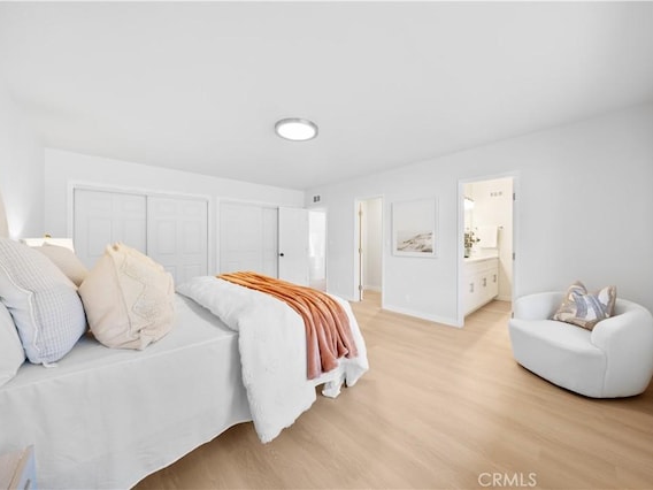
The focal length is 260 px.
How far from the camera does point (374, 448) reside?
1.47 metres

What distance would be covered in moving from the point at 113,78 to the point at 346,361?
9.15 feet

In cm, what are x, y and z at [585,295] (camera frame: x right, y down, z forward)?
(234, 45, 227)

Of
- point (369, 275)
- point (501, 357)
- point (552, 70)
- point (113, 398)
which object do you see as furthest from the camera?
point (369, 275)

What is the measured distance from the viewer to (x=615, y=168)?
2419 mm

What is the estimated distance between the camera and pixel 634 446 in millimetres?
1435

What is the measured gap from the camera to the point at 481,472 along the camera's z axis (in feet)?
4.30

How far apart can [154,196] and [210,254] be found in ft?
4.31

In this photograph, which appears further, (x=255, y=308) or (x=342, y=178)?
(x=342, y=178)

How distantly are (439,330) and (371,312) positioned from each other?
3.87 ft

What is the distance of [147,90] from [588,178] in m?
4.17

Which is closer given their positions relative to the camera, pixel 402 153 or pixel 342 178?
pixel 402 153

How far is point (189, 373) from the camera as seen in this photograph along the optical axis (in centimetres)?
130

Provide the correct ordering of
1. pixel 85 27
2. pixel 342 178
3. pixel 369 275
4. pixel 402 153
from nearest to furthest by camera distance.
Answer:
pixel 85 27
pixel 402 153
pixel 342 178
pixel 369 275

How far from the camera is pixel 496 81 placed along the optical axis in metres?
1.93

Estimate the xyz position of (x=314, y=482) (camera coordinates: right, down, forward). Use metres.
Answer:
(-0.06, 1.18, 1.27)

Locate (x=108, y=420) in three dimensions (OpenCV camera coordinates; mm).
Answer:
(-923, 745, 1101)

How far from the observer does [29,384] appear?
3.20ft

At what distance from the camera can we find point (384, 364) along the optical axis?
246 centimetres

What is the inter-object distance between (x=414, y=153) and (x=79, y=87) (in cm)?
352

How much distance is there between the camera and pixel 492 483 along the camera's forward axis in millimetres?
1249

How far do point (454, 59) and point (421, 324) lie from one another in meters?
3.06

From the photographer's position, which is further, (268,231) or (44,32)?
(268,231)
